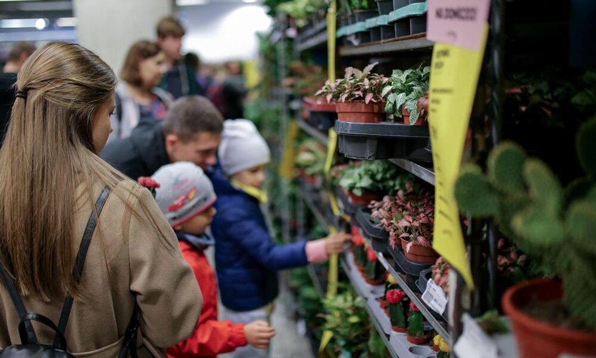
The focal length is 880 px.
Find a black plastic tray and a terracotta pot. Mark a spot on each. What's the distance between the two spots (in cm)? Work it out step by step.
Black plastic tray: pixel (382, 140), depth ≈ 192.2 cm
Terracotta pot: pixel (360, 112), depth ≈ 199.4 cm
Gap across the image ≈ 7.9 cm
Depth gap = 199.4 − 192.2 = 7.2 cm
Total distance = √(gap across the image² + depth gap²) = √(7.9² + 7.2²) = 10.7 cm
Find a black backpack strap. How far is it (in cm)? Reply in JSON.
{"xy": [81, 263], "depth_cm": 174.6}
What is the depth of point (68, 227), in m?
1.738
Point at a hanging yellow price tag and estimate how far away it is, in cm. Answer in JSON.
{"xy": [451, 141], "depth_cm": 142.7}
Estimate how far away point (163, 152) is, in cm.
269.6
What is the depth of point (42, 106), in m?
1.751
